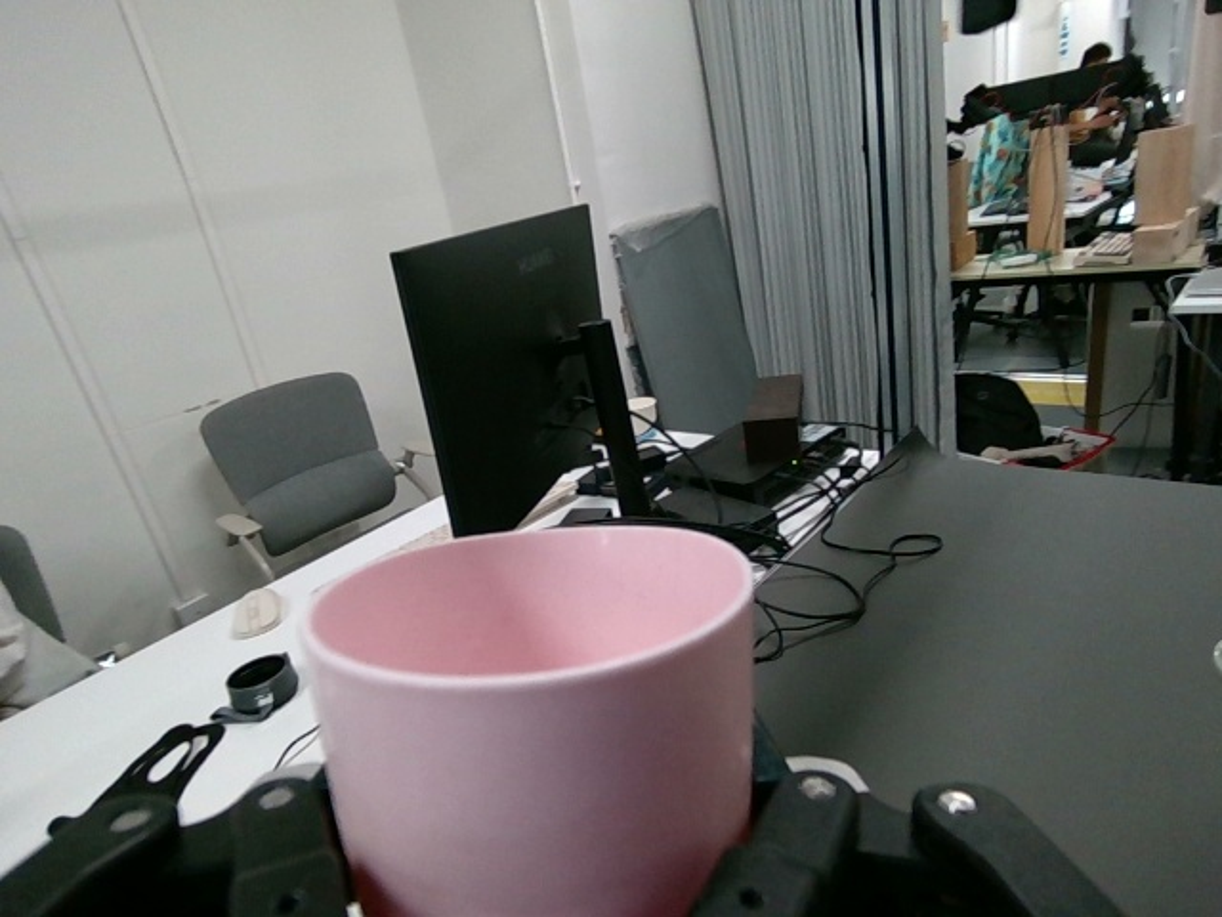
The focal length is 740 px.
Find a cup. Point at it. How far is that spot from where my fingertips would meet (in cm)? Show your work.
Where the fingertips would meet: at (570, 746), depth ≈ 16.4 cm
Cup: at (537, 709), depth ≈ 8.7 cm
Forward = object depth - fingertip depth = 8.7 - 16.4 = -7.7 cm
Right of the fingertips ≈ 0.1 cm
Down from the fingertips ≈ -3.4 cm
Total distance = √(forward² + right² + down²) = √((-7.7)² + 0.1² + (-3.4)²) = 8.4 cm
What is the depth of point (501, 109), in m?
2.242
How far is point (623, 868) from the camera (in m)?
0.095
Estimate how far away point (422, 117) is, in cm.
247.1
